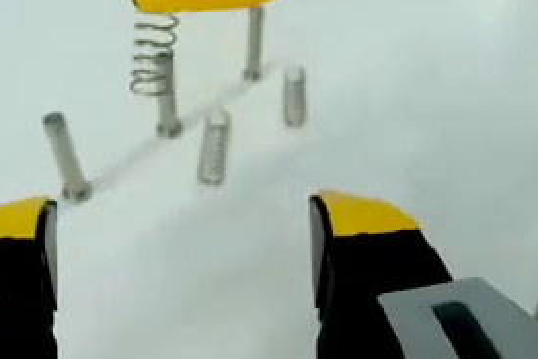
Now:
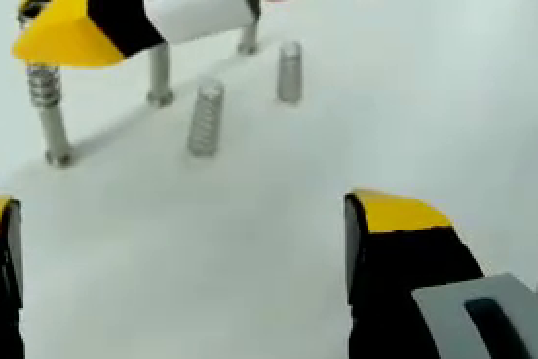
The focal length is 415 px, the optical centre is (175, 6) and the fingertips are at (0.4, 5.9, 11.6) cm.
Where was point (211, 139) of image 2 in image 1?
[220, 167]
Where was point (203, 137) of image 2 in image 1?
[212, 166]
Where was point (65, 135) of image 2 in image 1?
[80, 172]
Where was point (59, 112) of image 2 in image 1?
[73, 153]
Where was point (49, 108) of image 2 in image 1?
[63, 148]
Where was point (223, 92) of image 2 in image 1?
[229, 121]
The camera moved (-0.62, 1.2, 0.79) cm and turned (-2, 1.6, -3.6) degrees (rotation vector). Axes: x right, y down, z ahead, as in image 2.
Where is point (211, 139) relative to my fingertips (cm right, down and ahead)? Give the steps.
Same point in image 1: (220, 167)
Lens distortion: small
With the camera's turn undone = (220, 167) rotated by (2, -1.6, 3.6) degrees = (198, 152)
Parallax in x = 198 − 211 = -13 px
Pixels from centre = 198 − 175 = 23 px
Depth = (focal length × move right − pixels from centre × move ahead) / parallax = (415 × (-0.62) − 23 × 0.79) / (-13) = (-257.3 − 18.17) / (-13) = -275.47 / (-13) = 21.2 cm
Right of the camera ≈ 1.9 cm
Down from the camera ≈ 7.1 cm
From the fingertips = (right, down, depth) − fingertips = (1.9, 7.1, 21.2) − (0.4, 5.9, 11.6) = (1.5, 1.2, 9.6) cm
Would the fingertips close on that exact spot? no
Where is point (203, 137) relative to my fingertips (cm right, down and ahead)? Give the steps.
Same point in image 1: (212, 166)
Lens distortion: too large to triangulate
Depth ≈ 21.8 cm
Right of the camera ≈ 1.5 cm
Down from the camera ≈ 7.1 cm
From the fingertips = (right, down, depth) − fingertips = (1.5, 7.1, 21.8) − (0.4, 5.9, 11.6) = (1.1, 1.2, 10.2) cm
Would the fingertips close on that exact spot? no
